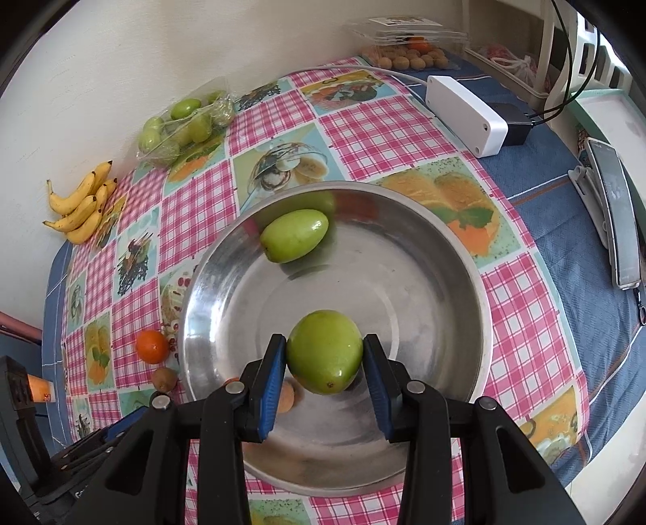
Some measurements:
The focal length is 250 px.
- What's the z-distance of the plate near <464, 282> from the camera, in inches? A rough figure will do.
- I'd say 6 inches.
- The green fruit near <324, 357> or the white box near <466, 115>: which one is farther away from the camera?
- I think the white box.
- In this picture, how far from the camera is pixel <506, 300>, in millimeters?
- Around 157 millimeters.
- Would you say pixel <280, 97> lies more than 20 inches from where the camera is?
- No.
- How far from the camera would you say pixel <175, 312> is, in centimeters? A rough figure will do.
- About 23 centimeters from the camera.
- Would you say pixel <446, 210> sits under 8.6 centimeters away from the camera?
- No.
